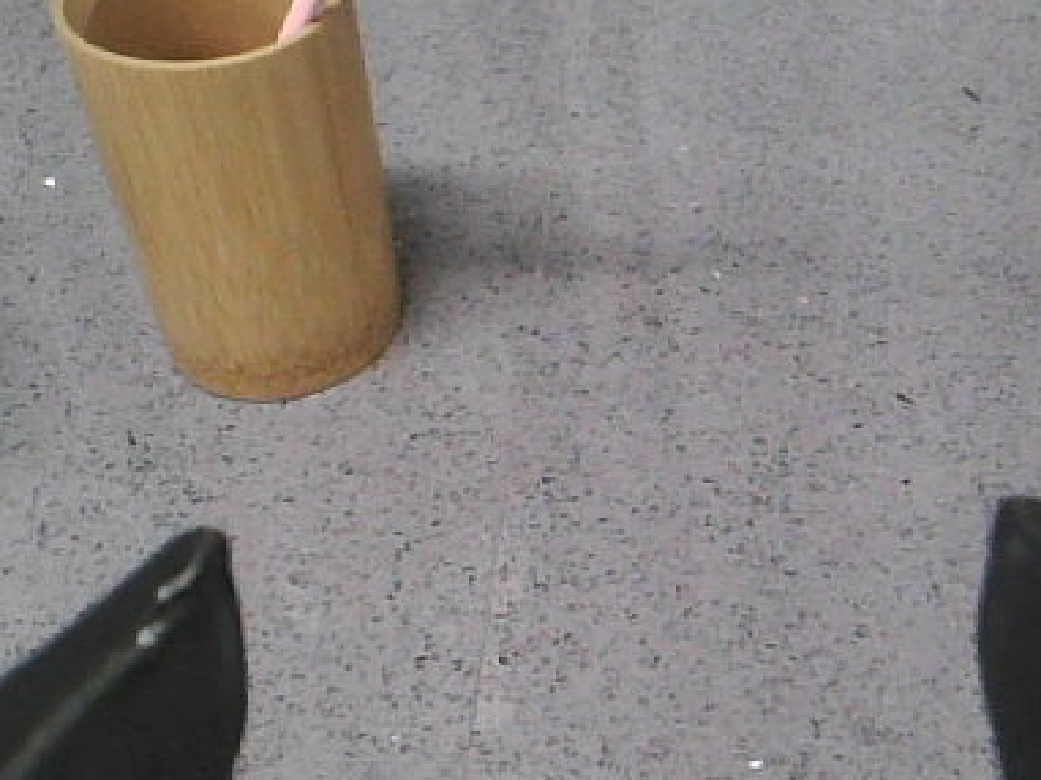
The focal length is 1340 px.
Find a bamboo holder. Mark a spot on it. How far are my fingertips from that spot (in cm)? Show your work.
Where the fingertips would meet: pixel (635, 615), depth ≈ 11.7 cm
Bamboo holder: pixel (238, 143), depth ≈ 35.3 cm
Ahead = object depth - fingertip depth = 35.3 - 11.7 = 23.6 cm
Right of the fingertips ≈ -9.8 cm
Down from the fingertips ≈ -5.9 cm
Distance = sqrt(ahead^2 + right^2 + down^2) = sqrt(23.6^2 + (-9.8)^2 + (-5.9)^2) = 26.2 cm
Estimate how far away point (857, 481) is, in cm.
40.0
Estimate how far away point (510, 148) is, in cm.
52.3
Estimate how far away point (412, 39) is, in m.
0.582
